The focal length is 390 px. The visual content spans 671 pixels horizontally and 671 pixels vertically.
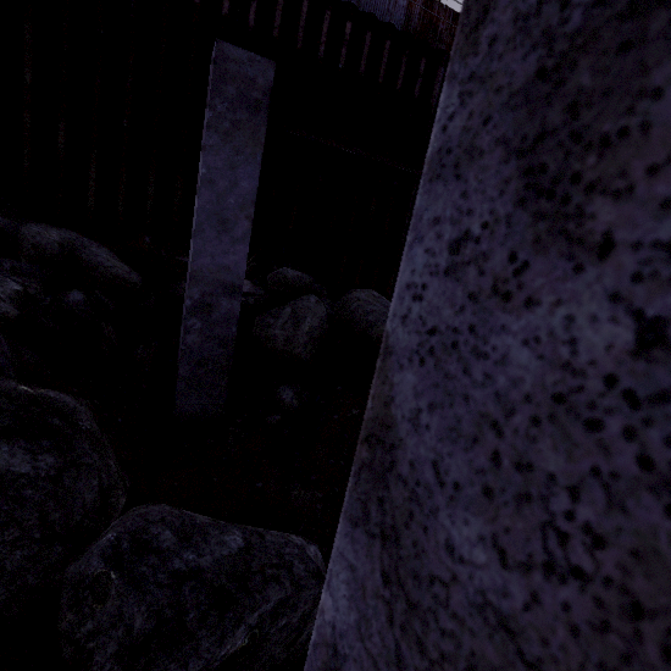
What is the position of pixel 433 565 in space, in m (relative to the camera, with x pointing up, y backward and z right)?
(-0.20, -0.34, 0.09)

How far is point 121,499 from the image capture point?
3.41m

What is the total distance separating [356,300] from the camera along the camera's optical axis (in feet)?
22.6

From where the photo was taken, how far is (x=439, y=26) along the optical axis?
37.7 feet

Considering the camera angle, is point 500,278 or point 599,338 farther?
point 500,278

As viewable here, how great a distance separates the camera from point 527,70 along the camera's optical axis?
0.95 ft

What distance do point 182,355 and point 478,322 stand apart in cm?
486

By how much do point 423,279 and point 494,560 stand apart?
25 cm

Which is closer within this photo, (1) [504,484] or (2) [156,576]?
(1) [504,484]

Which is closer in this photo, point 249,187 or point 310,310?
point 249,187

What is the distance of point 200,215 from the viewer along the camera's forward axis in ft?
14.3

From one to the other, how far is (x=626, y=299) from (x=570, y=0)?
0.22 m

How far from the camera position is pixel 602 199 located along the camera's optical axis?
23 cm

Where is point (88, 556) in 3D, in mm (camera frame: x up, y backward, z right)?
(-1350, -2487, -1501)

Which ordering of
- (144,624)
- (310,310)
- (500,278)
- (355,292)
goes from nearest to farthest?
(500,278)
(144,624)
(310,310)
(355,292)

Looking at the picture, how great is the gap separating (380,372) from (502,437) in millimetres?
187

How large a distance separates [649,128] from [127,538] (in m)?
3.22

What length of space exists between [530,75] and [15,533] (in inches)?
139

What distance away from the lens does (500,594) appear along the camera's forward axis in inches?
10.8

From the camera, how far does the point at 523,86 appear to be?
29 centimetres

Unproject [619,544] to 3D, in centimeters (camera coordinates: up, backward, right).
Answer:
(-11, -21, 15)

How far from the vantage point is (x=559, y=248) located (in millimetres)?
252

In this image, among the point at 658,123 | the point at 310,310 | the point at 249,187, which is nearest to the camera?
the point at 658,123
